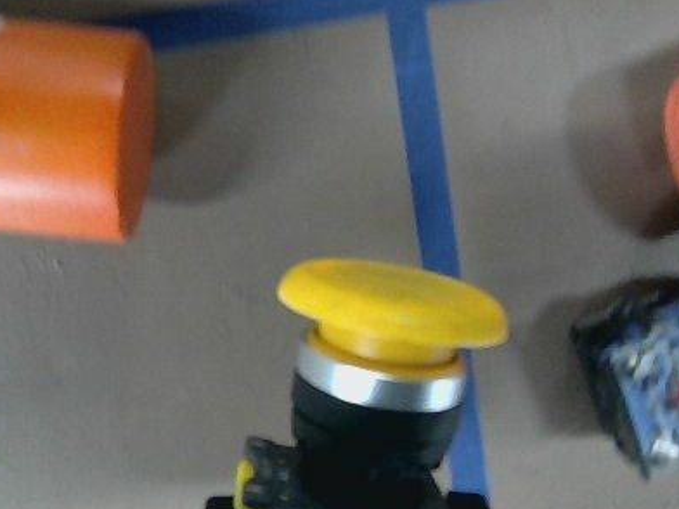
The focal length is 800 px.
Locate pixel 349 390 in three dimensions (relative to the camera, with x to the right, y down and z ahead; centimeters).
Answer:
(0.1, 2.1, 12.5)

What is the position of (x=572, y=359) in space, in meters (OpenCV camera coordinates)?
(0.063, 0.028, 0.222)

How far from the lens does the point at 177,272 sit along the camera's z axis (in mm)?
210

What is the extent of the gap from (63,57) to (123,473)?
114 mm

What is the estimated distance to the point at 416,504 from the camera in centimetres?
13.2

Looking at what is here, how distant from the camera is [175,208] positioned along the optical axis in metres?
0.207

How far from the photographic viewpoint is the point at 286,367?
216 mm

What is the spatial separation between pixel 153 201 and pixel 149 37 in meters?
0.042

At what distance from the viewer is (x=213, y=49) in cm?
20.1

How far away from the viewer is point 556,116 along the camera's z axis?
0.692 ft

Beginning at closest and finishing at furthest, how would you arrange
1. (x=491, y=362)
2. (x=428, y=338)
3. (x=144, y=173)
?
(x=428, y=338), (x=144, y=173), (x=491, y=362)

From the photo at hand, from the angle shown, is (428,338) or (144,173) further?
(144,173)

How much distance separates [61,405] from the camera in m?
0.213

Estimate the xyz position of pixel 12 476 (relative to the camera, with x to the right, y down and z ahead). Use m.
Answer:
(-0.089, 0.061, 0.215)

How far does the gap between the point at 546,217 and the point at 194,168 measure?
3.67 inches

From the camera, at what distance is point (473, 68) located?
0.207m

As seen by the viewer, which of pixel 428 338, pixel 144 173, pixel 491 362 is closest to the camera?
pixel 428 338

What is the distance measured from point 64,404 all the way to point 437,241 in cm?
10.9

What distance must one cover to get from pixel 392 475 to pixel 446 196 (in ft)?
0.324

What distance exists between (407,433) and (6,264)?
0.129 m

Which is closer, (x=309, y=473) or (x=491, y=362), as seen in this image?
(x=309, y=473)

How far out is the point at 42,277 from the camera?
20.7cm

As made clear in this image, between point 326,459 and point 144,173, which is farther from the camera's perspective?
point 144,173
